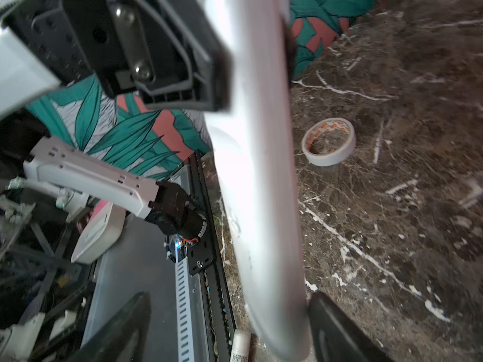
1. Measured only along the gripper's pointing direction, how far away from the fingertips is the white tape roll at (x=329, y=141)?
13.2 inches.
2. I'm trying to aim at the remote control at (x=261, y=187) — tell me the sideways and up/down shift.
Right: 0.5 inches, up: 2.3 inches.
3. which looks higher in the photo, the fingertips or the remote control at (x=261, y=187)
The remote control at (x=261, y=187).
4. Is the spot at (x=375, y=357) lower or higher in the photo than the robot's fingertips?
Lower.
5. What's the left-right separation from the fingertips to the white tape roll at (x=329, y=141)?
Right: 8.1 inches.
